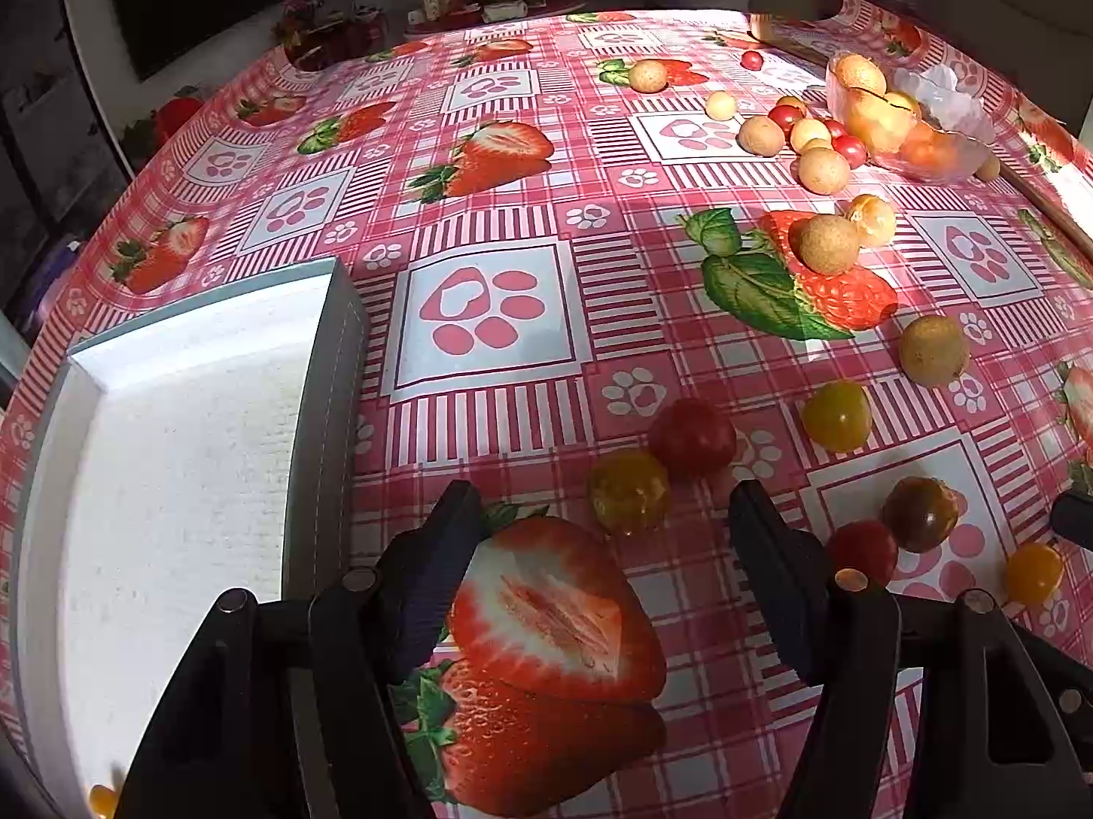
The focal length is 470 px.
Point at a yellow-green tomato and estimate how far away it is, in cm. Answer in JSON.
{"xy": [628, 490], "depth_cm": 11.0}
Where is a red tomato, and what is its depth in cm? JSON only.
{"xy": [692, 438], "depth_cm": 12.3}
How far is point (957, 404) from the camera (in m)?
0.14
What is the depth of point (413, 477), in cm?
12.9
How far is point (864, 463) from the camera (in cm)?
12.7
